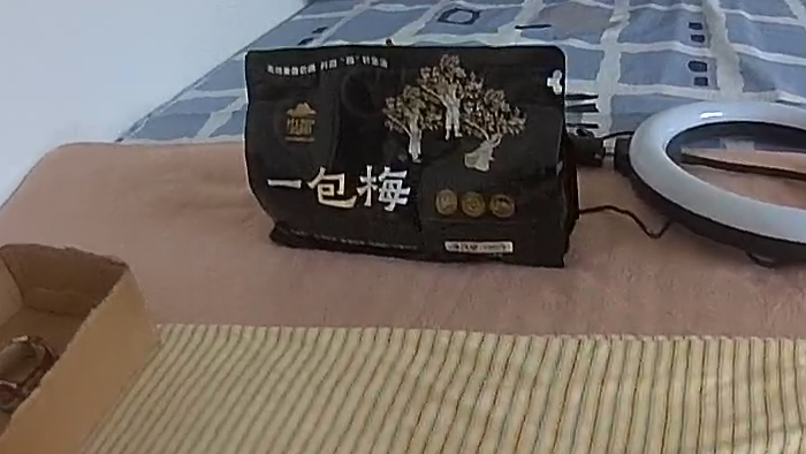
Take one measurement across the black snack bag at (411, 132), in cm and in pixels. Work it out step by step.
Real size ~ 14.6 cm
Opposite edges: (410, 257), (412, 46)
Size in the image = sqrt((412 - 410)**2 + (257 - 46)**2) = 211 px
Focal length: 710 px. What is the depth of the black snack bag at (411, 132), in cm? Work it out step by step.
Depth = focal length * real size / size in the image = 710 * 14.6 / 211 = 49.1 cm
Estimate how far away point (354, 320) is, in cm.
45.5
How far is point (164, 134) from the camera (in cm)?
78.6
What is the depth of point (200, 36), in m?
0.957
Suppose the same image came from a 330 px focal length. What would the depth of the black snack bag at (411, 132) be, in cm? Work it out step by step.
Depth = focal length * real size / size in the image = 330 * 14.6 / 211 = 22.8 cm
